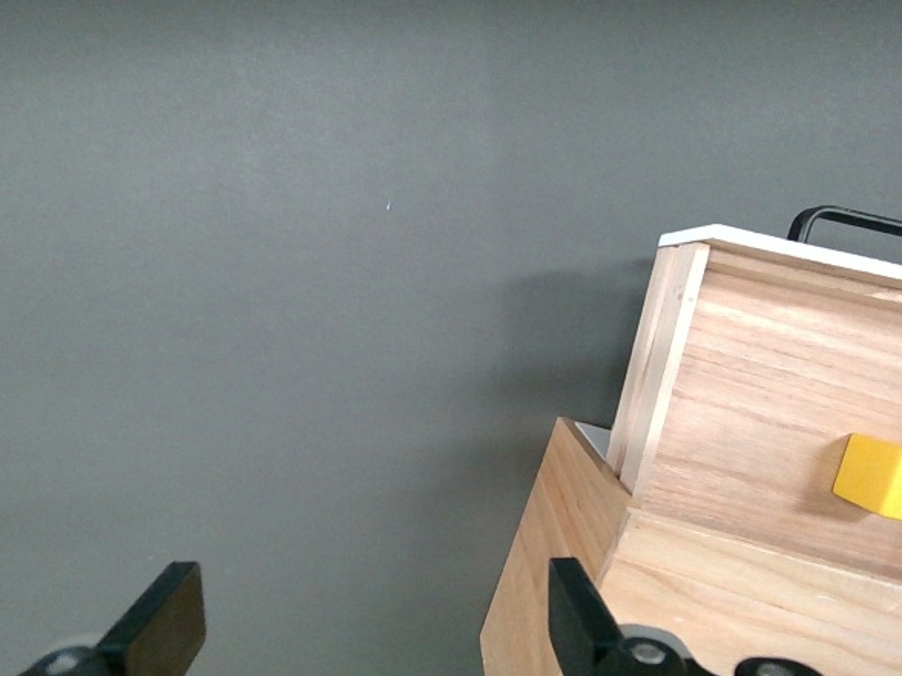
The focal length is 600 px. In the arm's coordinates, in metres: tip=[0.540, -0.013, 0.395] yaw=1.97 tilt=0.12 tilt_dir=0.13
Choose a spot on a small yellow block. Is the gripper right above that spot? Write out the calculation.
Small yellow block: at (869, 475)
Where the gripper would land: (418, 354)
Error right in the picture ≈ 0.324 m
Error up in the picture ≈ -0.068 m
Picture right, in the arm's axes = (cos(yaw), sin(yaw)) = (cos(1.97), sin(1.97)) = (-0.389, 0.921)
Picture up, in the arm's axes = (-sin(yaw), cos(yaw)) = (-0.921, -0.389)
Move = error right × picture right + error up × picture up = 0.324 × (-0.389, 0.921) + (-0.068) × (-0.921, -0.389) = (-0.063, 0.325) m
New position = tip + move = (0.540, -0.013) + (-0.063, 0.325) = (0.477, 0.312) m
Length of the move = √((-0.063)² + 0.325²) = 0.331 m
Lined up (within 0.02 m)? 0.331 ≥ 0.02, so no
